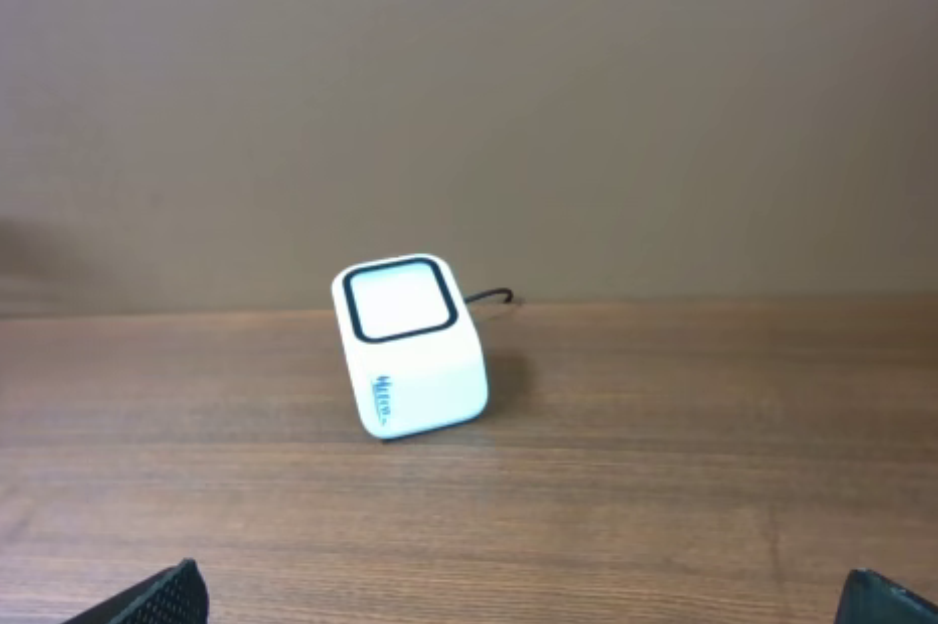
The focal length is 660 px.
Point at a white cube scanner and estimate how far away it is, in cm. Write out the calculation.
Position in the image: (413, 351)
Edge pixels: (347, 357), (473, 329)
Apparent span = sqrt((473 - 347)^2 + (357 - 329)^2) = 129 px
Actual span ≈ 8.5 cm
Depth = focal length * actual span / apparent span = 660 * 8.5 / 129 = 43.5 cm
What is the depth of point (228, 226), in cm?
63.6
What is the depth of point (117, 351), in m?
0.614
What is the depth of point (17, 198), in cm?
65.0
